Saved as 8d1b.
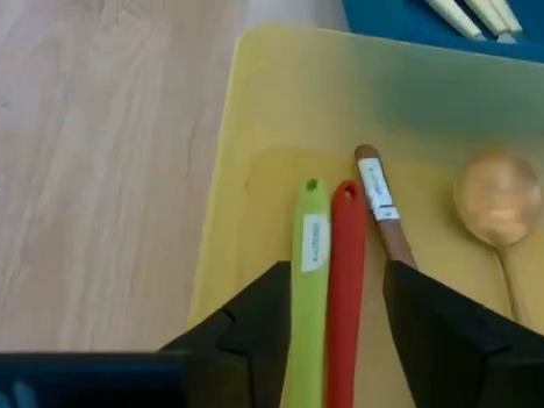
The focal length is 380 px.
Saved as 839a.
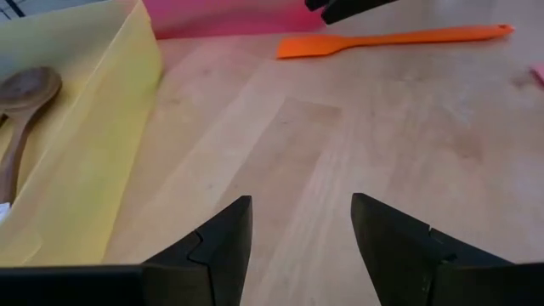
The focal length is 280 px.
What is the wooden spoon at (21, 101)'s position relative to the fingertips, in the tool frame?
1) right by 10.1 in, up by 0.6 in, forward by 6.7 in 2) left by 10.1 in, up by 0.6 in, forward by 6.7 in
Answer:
2)
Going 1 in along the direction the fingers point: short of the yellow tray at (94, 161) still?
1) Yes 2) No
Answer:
1)
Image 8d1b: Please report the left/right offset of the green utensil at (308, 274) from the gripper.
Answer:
Left by 0.3 in.
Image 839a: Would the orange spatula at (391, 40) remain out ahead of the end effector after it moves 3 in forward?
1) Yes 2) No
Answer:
1)
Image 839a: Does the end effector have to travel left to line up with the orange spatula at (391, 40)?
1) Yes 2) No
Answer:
2)
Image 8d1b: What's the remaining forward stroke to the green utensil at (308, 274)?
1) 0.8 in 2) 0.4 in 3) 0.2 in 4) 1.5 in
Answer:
4)
